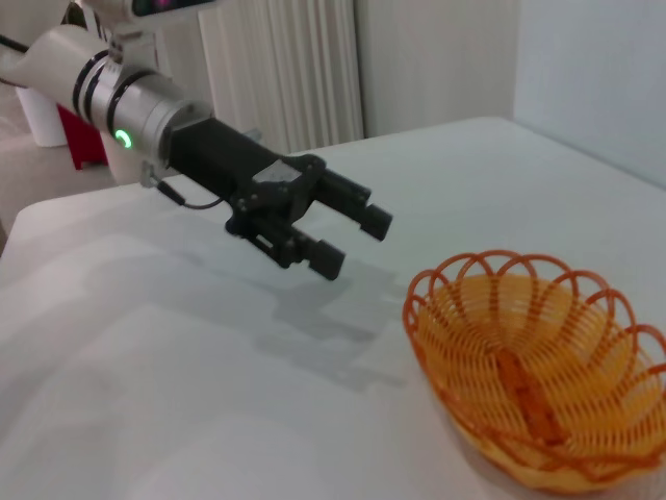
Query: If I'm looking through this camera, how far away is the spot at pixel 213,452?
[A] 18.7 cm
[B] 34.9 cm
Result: [B]
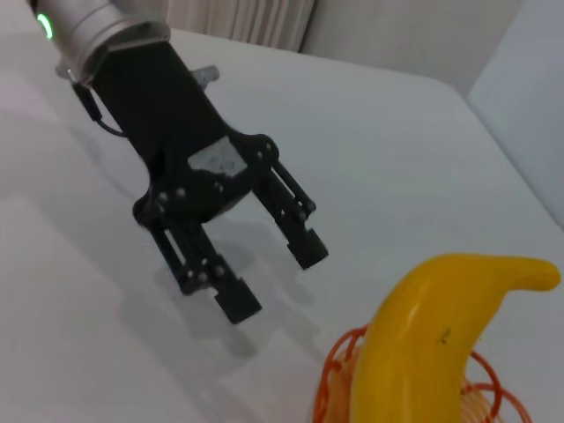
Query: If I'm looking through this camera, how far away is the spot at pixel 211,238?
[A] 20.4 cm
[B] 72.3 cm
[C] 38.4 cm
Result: [C]
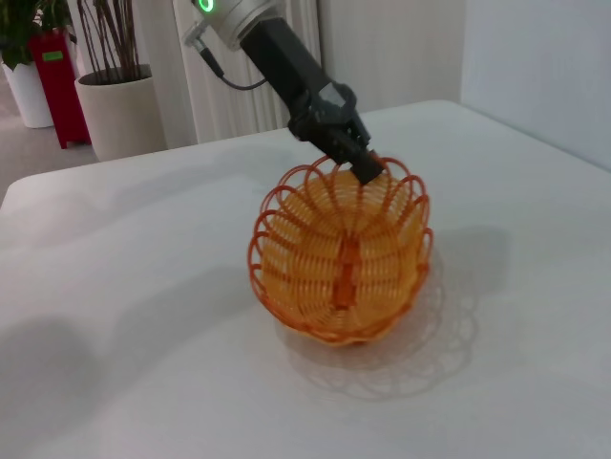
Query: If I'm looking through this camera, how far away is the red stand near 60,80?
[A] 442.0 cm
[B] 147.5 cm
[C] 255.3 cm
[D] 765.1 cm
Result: [C]
